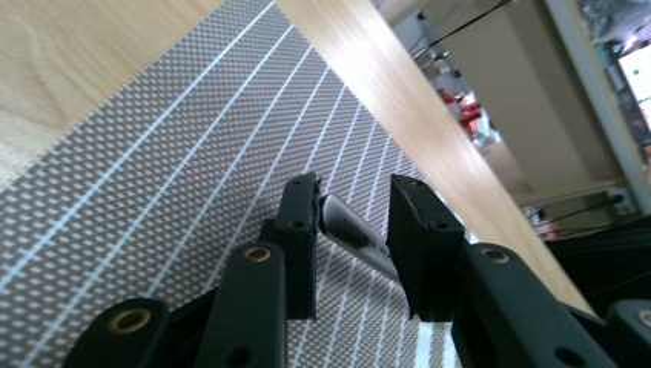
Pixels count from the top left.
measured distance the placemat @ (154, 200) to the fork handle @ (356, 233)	63 millimeters.
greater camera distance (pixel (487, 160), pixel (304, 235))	Pixel (487, 160).
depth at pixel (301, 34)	161 millimeters.
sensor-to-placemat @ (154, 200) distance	92 millimeters.
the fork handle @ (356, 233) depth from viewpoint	112 millimeters.
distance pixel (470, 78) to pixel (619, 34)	519 millimeters.
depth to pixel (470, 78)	1406 millimeters.
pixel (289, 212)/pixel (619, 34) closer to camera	Pixel (289, 212).
